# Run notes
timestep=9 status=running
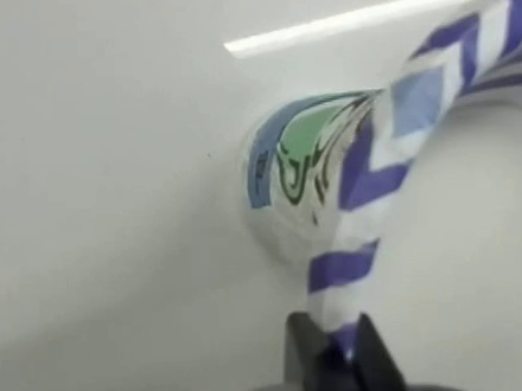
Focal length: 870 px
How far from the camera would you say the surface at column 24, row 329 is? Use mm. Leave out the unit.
295

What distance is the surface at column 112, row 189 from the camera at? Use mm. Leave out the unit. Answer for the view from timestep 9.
300

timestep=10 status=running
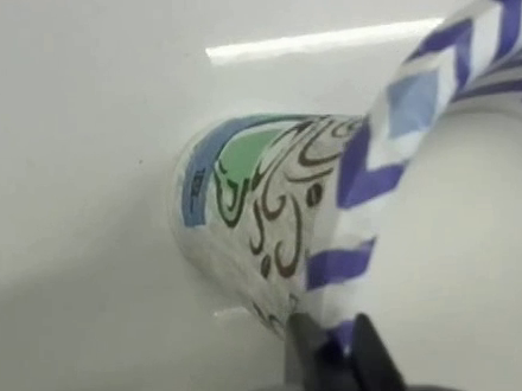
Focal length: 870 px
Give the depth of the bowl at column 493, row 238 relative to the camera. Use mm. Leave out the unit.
216

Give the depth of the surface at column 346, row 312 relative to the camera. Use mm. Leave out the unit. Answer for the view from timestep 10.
152

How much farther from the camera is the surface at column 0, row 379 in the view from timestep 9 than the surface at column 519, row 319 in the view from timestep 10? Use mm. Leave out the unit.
70

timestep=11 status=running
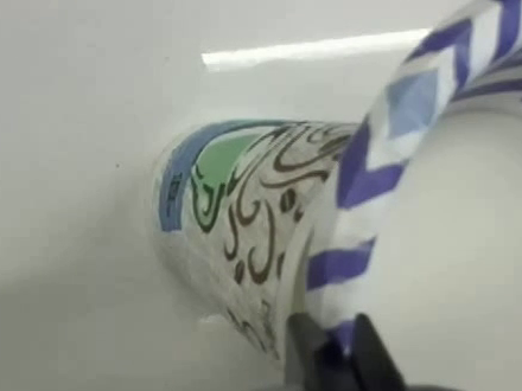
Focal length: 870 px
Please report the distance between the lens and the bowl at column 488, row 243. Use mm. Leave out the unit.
213

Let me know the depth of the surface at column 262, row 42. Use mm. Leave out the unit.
316

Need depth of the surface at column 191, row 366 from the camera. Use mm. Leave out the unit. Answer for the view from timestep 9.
327

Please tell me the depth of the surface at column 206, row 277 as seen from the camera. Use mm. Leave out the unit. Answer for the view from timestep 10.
323

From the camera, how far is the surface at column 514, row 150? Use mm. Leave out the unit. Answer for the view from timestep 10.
212

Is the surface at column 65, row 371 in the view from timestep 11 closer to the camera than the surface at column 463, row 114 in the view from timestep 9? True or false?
False

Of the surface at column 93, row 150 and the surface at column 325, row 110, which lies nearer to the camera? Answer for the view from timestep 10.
surface at column 93, row 150

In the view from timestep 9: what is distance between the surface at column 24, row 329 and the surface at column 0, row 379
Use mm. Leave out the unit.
20

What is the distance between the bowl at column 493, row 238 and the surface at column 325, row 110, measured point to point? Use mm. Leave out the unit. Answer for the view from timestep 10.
129

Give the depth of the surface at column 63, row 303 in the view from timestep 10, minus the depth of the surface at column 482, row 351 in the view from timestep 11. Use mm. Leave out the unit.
76

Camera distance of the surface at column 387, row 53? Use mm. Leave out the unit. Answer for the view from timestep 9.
340

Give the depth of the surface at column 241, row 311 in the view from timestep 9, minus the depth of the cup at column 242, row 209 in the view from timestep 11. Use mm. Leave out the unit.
102

